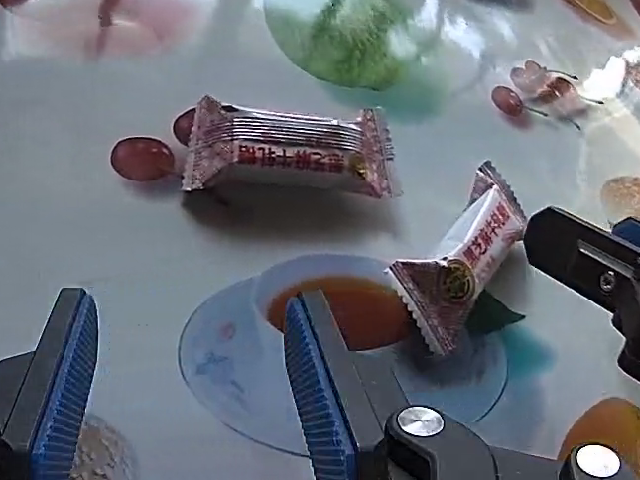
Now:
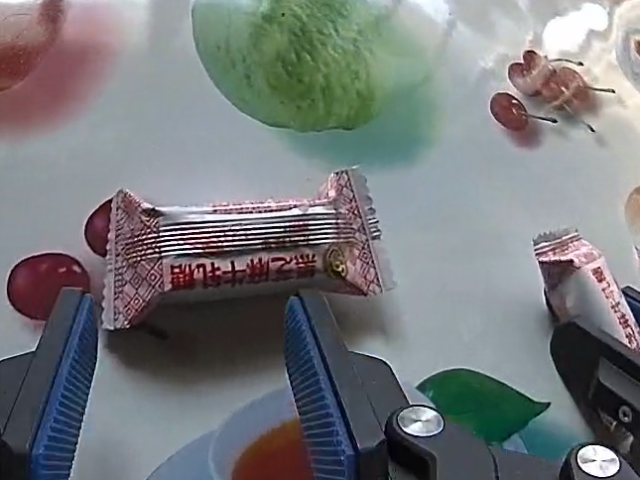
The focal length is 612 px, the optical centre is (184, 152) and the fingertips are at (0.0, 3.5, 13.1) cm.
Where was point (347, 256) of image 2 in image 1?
[368, 166]
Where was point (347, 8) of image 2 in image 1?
[383, 8]
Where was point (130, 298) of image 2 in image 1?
[206, 167]
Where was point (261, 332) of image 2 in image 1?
[299, 211]
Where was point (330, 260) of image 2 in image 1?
[355, 163]
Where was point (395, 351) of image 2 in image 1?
[399, 244]
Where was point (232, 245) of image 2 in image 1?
[285, 138]
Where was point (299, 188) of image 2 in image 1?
[336, 117]
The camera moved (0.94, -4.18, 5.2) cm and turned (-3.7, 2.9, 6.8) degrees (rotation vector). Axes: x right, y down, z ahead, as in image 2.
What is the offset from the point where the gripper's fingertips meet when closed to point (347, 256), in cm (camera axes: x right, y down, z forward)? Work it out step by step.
In image 1: (368, 166)
Lens distortion: small
Corrected for the turn = (368, 166) rotated by (3.7, -2.9, -6.8) degrees = (333, 107)
Disparity in y = 107 - 256 = -149 px
Pixels from centre = 107 - 152 = -45 px
Depth = (focal length * move down - pixels from centre * move ahead) / disparity = (612 * (-4.18) - (-45) * 5.2) / (-149) = (-2558.16 - (-234)) / (-149) = -2324.16 / (-149) = 15.6 cm
Right of the camera ≈ 4.3 cm
Down from the camera ≈ 2.7 cm
From the fingertips = (right, down, depth) - fingertips = (4.3, 2.7, 15.6) - (0.0, 3.5, 13.1) = (4.3, -0.8, 2.5) cm
If I closed now, would that point be between the fingertips? no
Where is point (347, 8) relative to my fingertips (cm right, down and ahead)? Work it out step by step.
In image 1: (383, 8)
Lens distortion: too large to triangulate
Estimated depth ≈ 22.3 cm
Right of the camera ≈ 6.2 cm
Down from the camera ≈ -5.5 cm
From the fingertips = (right, down, depth) - fingertips = (6.2, -5.5, 22.3) - (0.0, 3.5, 13.1) = (6.2, -9.0, 9.2) cm
If I closed now, would that point be between the fingertips? no
